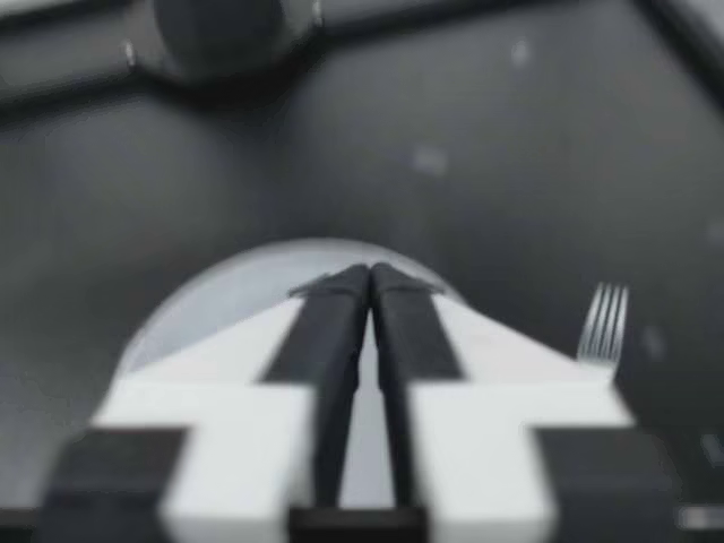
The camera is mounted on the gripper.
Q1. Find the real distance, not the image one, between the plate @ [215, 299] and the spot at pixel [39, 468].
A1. 164 millimeters

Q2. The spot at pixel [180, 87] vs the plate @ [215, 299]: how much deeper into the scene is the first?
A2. 166 millimeters

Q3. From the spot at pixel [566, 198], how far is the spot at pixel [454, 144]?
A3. 108 millimeters

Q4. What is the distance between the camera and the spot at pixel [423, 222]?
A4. 564 millimeters

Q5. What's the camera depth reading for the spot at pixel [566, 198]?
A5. 562 millimeters

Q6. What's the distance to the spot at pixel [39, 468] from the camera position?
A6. 477 millimeters

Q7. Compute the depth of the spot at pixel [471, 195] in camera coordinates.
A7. 575 millimeters

